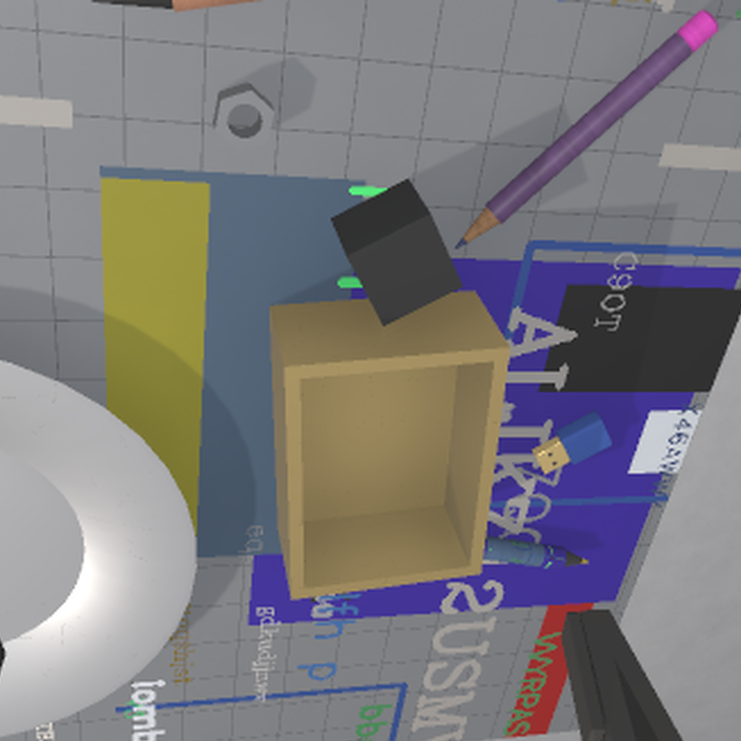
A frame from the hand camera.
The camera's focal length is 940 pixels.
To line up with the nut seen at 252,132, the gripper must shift left.
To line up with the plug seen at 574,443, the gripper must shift right.
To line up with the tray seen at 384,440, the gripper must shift right.
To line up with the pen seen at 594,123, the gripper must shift right.
